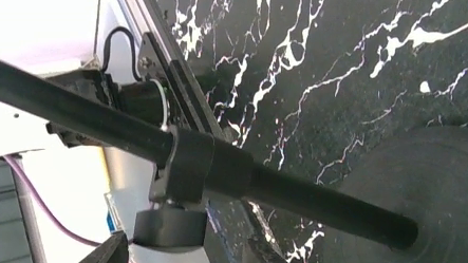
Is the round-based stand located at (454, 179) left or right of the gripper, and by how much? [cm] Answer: 12.0 centimeters right
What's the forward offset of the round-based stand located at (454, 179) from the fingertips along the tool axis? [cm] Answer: 4.0 centimeters
